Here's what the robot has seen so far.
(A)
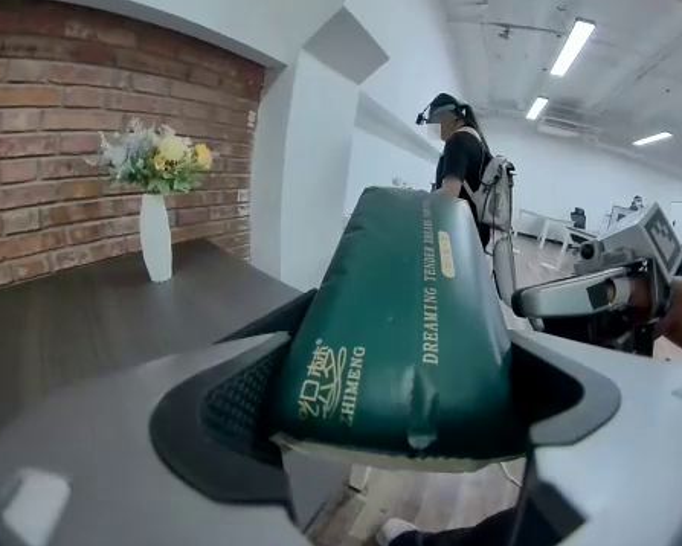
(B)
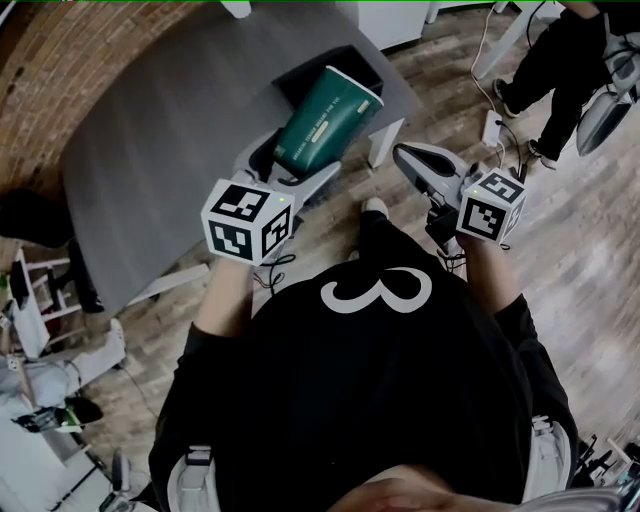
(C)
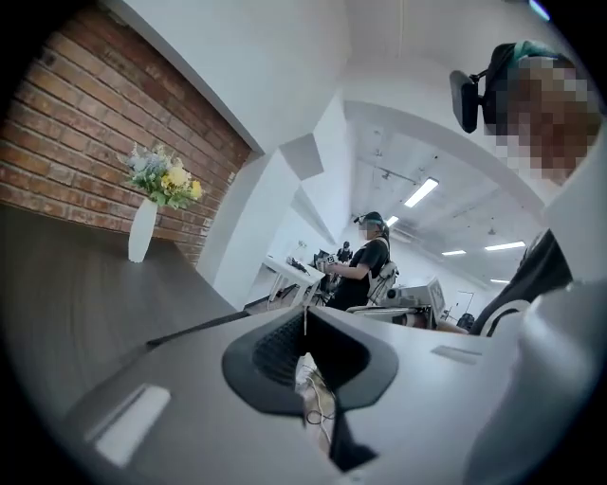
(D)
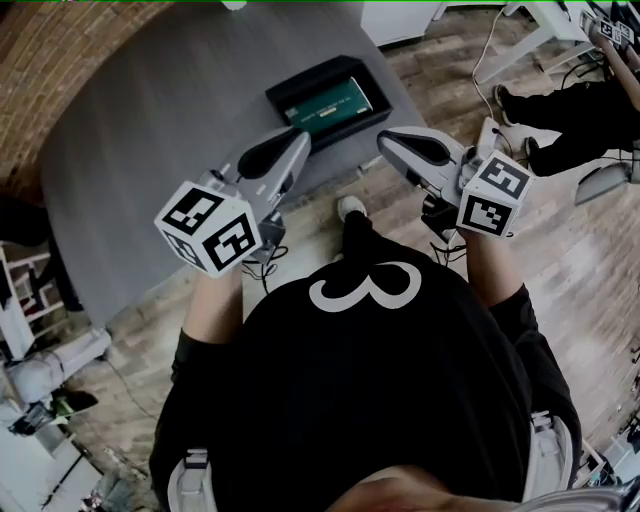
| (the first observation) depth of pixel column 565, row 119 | 2.605 meters |
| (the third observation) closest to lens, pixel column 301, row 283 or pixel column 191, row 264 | pixel column 191, row 264 |
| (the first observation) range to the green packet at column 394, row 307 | 0.099 meters |
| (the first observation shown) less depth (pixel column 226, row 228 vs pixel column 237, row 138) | pixel column 237, row 138 |
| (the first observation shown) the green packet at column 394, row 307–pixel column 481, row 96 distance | 5.385 meters |
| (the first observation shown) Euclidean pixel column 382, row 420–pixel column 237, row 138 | 0.950 meters |
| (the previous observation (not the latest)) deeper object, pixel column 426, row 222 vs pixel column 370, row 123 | pixel column 426, row 222 |
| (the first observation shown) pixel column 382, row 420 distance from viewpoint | 0.075 meters |
